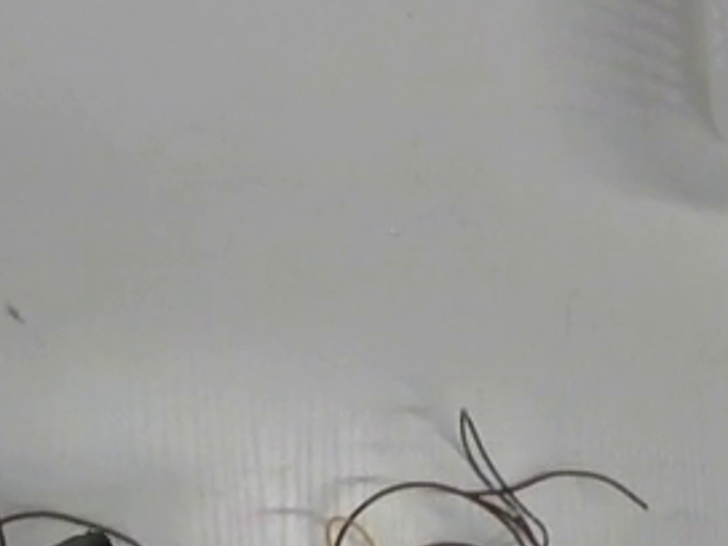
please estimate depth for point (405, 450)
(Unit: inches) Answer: approx. 14.9 inches
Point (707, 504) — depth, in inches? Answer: approx. 16.4 inches
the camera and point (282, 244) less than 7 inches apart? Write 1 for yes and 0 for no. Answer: 0
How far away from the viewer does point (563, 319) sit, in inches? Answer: approx. 16.1 inches
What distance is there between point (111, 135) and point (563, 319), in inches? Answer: approx. 7.0 inches
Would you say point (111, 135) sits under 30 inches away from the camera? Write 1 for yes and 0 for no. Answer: 1
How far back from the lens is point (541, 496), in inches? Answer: approx. 15.5 inches
